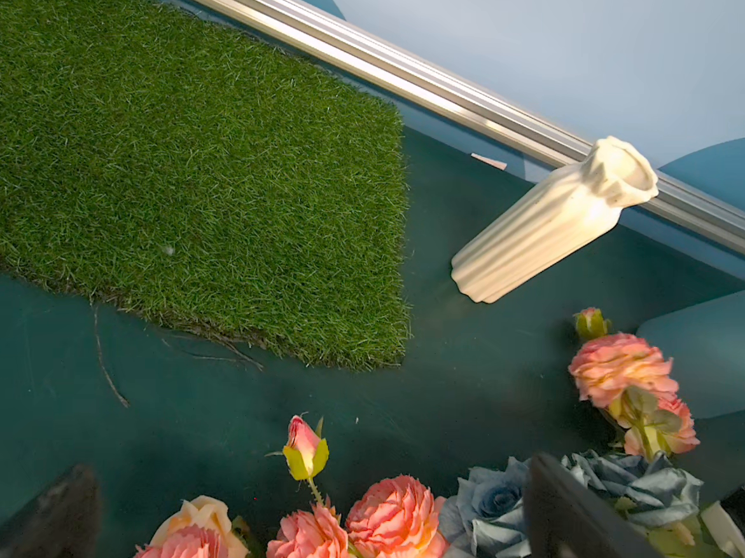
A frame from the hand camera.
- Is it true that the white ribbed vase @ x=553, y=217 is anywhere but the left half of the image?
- Yes.
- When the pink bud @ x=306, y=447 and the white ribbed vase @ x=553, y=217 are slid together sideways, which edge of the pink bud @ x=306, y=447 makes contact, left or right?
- Right.
